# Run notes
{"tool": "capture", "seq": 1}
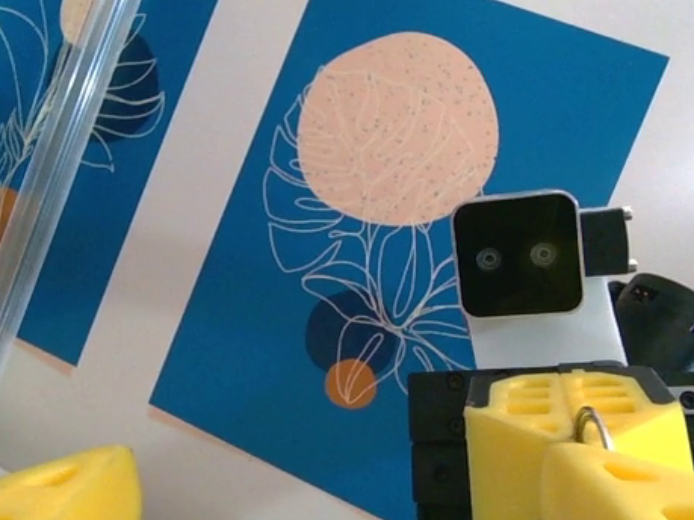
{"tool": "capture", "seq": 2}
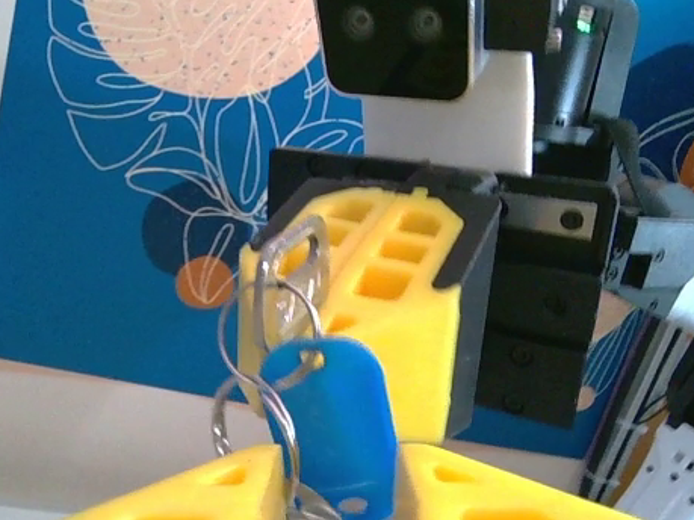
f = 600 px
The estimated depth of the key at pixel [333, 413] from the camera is 10.1 centimetres.
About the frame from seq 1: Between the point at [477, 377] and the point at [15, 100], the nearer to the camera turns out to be the point at [477, 377].
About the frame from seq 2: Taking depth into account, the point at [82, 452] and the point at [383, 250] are 65.5 centimetres apart.
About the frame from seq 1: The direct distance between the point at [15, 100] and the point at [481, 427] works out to 71.4 centimetres.
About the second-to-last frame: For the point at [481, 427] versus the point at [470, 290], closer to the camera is the point at [481, 427].
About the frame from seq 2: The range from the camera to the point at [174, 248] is 61.9 centimetres.
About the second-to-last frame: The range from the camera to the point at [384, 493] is 70.6 centimetres.
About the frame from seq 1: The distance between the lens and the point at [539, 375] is 17.8 centimetres.
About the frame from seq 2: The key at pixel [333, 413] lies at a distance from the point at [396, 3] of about 10.1 centimetres.
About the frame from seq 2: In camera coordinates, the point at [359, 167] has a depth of 17.3 centimetres.
